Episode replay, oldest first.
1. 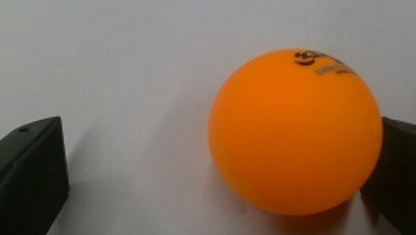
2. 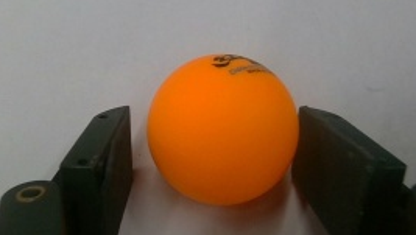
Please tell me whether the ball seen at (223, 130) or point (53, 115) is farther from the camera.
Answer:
point (53, 115)
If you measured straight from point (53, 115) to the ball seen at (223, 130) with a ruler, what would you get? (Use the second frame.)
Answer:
2.9 inches
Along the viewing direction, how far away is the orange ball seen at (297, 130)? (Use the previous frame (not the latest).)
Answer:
2.8 inches
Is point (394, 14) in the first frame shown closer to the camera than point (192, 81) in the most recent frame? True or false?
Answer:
false
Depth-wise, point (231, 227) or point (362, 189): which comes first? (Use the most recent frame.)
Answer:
point (362, 189)
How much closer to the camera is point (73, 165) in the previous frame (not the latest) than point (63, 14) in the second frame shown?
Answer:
1.5 inches
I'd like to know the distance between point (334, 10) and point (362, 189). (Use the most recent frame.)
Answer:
3.9 inches
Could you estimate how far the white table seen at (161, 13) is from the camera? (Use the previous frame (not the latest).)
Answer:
5.0 inches
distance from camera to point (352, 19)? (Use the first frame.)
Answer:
5.1 inches
